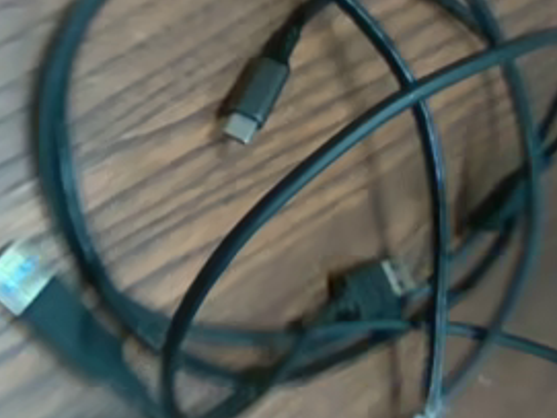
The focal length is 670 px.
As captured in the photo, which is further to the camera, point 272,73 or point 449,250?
point 449,250

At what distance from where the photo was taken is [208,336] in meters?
0.187

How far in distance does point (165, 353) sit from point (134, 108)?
6.6 centimetres

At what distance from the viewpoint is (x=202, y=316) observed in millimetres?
186

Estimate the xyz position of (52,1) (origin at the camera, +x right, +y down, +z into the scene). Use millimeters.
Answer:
(-57, -53, 164)

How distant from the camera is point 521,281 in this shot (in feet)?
0.899

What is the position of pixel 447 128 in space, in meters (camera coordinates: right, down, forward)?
(0.059, -0.029, 0.253)

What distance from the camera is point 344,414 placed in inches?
8.55

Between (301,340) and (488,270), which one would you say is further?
(488,270)

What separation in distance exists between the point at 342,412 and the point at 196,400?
0.182 feet

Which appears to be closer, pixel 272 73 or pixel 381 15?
pixel 272 73

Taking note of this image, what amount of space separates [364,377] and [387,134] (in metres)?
0.081

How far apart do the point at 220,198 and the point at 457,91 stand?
0.364 ft

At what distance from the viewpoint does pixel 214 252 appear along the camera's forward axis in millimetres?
186

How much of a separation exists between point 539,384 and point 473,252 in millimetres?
66

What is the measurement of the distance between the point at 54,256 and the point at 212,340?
5.2cm

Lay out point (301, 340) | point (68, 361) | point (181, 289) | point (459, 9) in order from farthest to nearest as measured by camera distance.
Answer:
point (459, 9) → point (301, 340) → point (181, 289) → point (68, 361)

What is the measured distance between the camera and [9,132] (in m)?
0.155

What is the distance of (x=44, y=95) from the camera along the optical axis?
0.528 feet

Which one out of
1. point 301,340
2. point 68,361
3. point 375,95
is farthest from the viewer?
point 375,95

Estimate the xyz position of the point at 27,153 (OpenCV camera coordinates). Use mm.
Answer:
(-62, -14, 158)

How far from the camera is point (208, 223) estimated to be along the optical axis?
0.621 ft

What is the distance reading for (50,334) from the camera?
0.511ft
